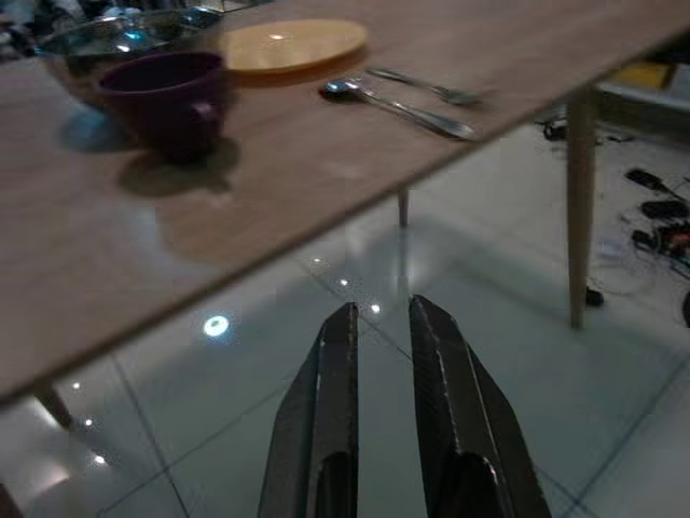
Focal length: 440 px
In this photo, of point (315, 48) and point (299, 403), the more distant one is point (315, 48).
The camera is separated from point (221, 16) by 43.4 centimetres.
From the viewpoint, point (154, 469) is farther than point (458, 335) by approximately 73.5 centimetres.
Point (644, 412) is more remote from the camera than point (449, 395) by 77.3 centimetres.
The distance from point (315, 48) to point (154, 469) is 78.5 centimetres.
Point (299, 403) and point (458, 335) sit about 3.4 centimetres from each other.
